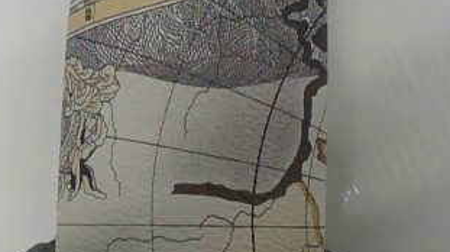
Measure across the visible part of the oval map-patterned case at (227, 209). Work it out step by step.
Actual span ≈ 5.6 cm
Edges: (58, 204), (322, 212)
Span in pixels = √((322 − 58)² + (212 − 204)²) = 264 px
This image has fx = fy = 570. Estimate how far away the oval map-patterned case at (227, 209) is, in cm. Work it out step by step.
Depth = focal length × actual span / span in pixels = 570 × 5.6 / 264 = 12.1 cm
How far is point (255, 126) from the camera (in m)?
0.119
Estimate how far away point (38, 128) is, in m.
0.161
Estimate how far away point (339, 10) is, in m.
0.151
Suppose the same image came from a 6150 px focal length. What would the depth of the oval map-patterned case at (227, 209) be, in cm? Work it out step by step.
Depth = focal length × actual span / span in pixels = 6150 × 5.6 / 264 = 130.5 cm
